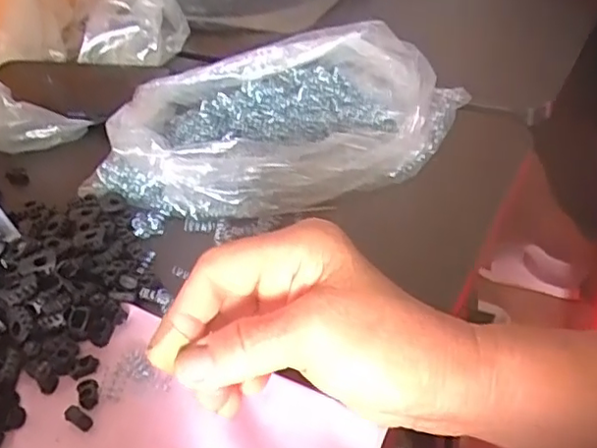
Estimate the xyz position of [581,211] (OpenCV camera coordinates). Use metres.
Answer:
(0.427, -0.019, 0.959)

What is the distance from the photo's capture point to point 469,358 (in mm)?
259

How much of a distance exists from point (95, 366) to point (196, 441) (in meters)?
0.08

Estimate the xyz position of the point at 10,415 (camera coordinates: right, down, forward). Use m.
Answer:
(-0.144, 0.095, 0.317)

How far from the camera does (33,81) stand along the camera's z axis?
0.59 metres

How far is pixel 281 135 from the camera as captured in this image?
0.43 meters

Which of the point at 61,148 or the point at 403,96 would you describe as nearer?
the point at 403,96

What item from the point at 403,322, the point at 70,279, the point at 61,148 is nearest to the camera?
the point at 403,322

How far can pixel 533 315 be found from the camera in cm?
126.4

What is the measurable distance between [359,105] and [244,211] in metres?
0.11

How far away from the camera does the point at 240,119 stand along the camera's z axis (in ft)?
1.47

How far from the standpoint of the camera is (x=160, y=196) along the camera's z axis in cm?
42.2

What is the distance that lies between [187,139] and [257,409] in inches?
8.07

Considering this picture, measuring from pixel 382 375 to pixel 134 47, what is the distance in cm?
43.6

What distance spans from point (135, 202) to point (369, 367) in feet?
0.80

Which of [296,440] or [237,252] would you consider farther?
[296,440]

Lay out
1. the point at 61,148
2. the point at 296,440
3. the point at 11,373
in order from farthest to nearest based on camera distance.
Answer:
the point at 61,148, the point at 11,373, the point at 296,440

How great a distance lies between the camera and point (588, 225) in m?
1.01

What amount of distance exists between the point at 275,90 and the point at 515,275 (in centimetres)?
94.0

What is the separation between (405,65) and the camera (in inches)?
15.91

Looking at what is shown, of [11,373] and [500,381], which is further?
[11,373]

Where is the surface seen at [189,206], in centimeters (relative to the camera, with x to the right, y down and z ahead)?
(-7.1, -1.1, 41.4)

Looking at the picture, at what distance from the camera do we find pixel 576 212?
964 mm
